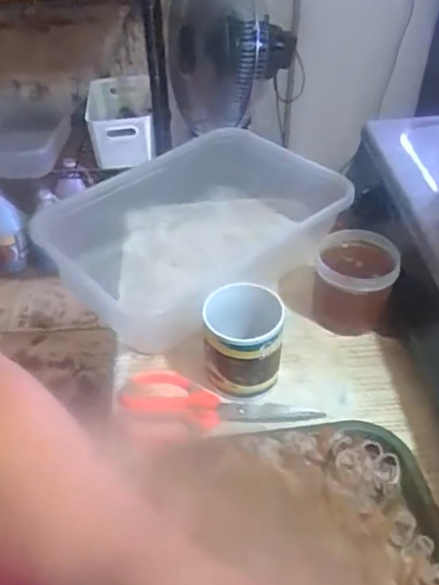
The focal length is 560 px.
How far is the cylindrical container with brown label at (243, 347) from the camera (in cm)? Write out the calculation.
Edge pixels: (243, 282), (243, 396)
True size: about 11.7 cm
Size in the image = 396 - 282 = 114 px
Distance = focal length * true size / size in the image = 560 * 11.7 / 114 = 57.5 cm
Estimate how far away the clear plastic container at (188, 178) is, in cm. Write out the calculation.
Edge pixels: (91, 310), (329, 169)
True size: about 36.5 cm
Size in the image = sqrt((329 - 91)^2 + (310 - 169)^2) = 277 px
Distance = focal length * true size / size in the image = 560 * 36.5 / 277 = 73.8 cm
